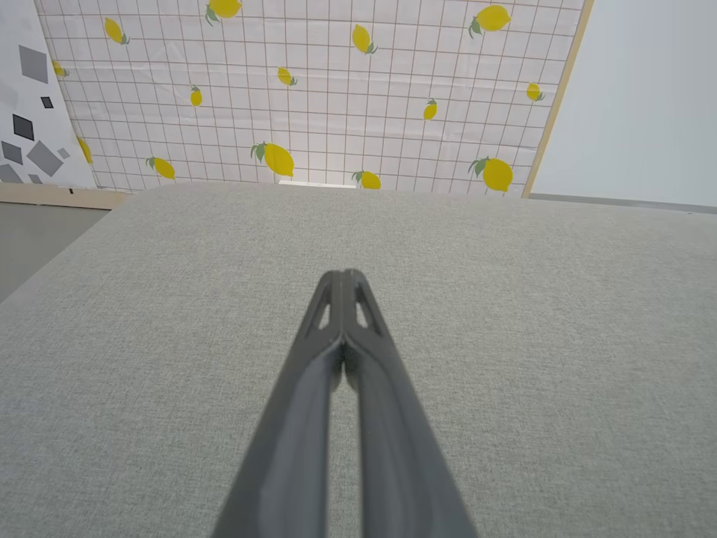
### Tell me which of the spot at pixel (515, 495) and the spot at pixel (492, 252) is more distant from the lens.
the spot at pixel (492, 252)

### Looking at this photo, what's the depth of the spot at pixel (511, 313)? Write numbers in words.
thirty-two centimetres

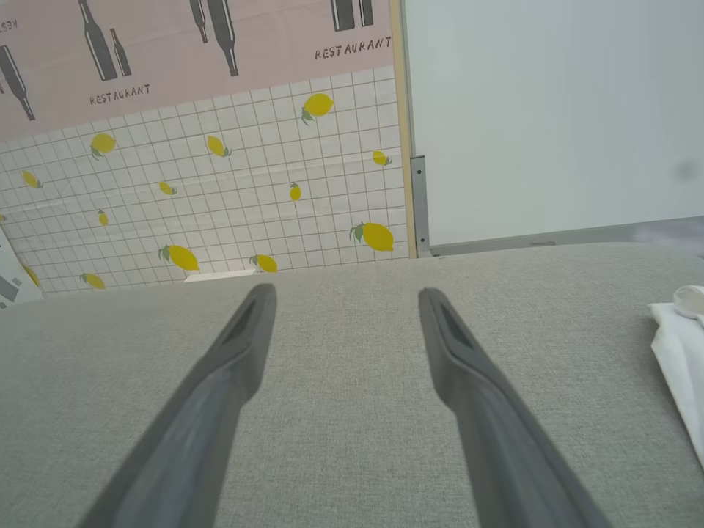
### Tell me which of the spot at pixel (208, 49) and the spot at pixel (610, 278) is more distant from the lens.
the spot at pixel (208, 49)

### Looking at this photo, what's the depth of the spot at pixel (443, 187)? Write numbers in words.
one hundred ten centimetres

